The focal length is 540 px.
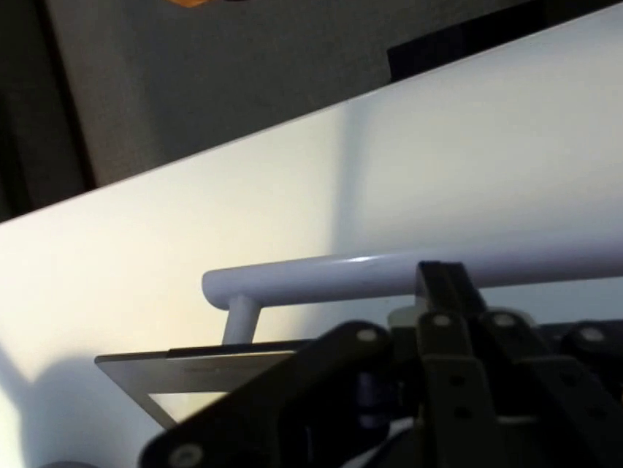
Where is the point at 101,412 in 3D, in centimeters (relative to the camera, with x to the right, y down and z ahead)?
(-16.3, 13.9, 42.8)

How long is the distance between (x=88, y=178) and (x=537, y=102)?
142.3cm

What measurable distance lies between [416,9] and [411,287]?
1.008 m

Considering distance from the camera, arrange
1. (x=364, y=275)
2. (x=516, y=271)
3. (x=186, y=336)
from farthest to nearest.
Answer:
1. (x=186, y=336)
2. (x=364, y=275)
3. (x=516, y=271)

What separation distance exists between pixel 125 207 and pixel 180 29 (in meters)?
1.082

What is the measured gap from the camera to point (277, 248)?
1.108ft

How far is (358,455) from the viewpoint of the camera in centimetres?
11.6

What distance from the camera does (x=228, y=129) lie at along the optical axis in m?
1.312

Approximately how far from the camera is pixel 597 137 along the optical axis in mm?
251

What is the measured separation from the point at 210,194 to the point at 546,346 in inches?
10.74

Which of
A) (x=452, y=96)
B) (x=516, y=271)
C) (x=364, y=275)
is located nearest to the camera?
(x=516, y=271)

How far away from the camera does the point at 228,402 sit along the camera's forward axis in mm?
99

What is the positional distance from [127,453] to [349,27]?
38.07 inches

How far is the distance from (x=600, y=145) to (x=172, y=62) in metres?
1.271

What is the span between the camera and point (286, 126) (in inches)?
12.79

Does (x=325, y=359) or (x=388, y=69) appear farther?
(x=388, y=69)

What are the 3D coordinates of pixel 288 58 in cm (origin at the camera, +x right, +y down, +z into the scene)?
(-5.0, -39.5, 121.5)

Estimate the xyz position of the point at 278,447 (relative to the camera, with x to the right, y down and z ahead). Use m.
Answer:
(-0.005, 0.036, 0.090)

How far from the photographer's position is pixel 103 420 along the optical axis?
1.402 ft

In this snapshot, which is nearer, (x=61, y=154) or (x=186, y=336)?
(x=186, y=336)

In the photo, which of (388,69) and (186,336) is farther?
(388,69)

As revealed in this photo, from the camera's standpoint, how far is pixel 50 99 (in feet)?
4.730

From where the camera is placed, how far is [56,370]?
0.443 meters
